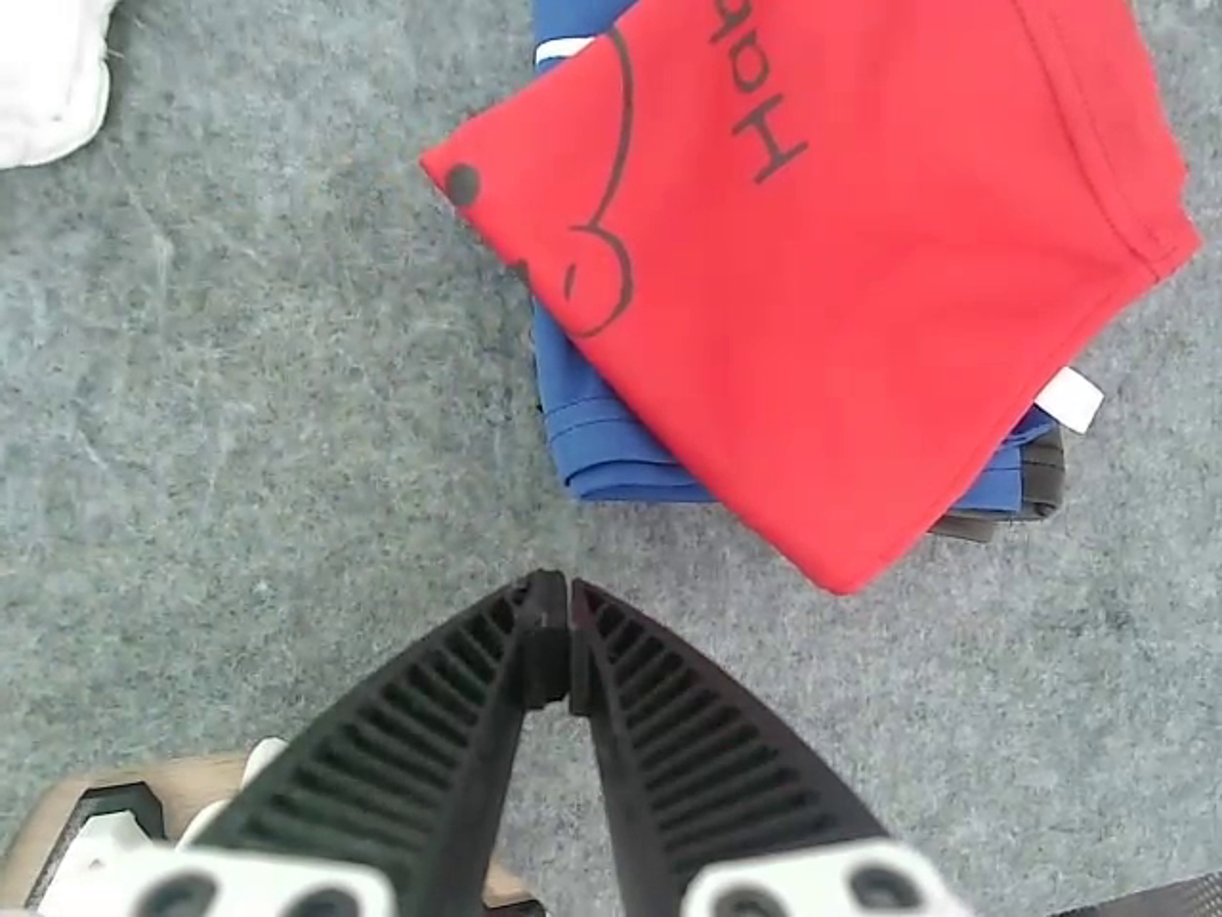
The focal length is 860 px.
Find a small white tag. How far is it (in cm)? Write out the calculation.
Location: (1072, 396)
Edges: (1050, 382), (1092, 416)
Size in pixels = √((1092 - 1050)² + (416 - 382)²) = 54 px
Physical size ≈ 1.5 cm
Distance = focal length · physical size / size in pixels = 860 · 1.5 / 54 = 23.9 cm
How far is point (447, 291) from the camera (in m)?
0.236
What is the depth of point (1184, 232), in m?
0.242
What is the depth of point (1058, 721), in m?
0.300
